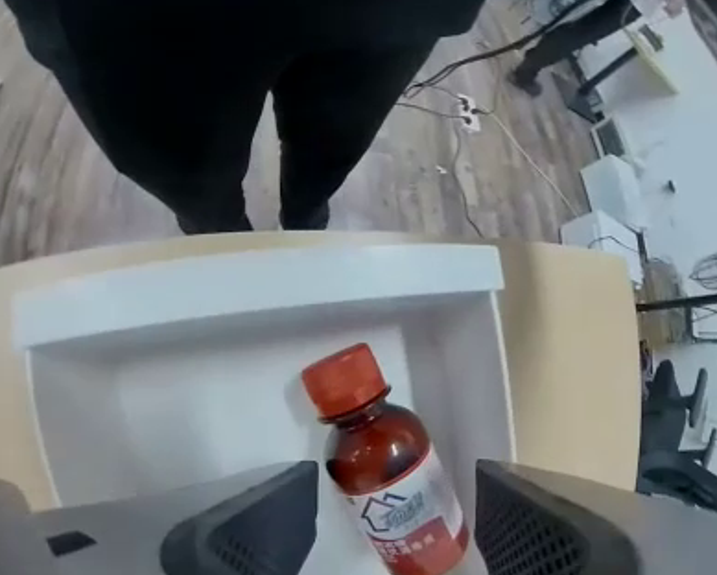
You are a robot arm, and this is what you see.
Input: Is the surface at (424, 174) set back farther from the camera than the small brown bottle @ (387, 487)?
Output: yep
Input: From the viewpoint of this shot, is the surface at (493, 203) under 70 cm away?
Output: nope
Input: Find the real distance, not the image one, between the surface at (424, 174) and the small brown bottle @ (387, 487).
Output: It comes to 1166 mm.
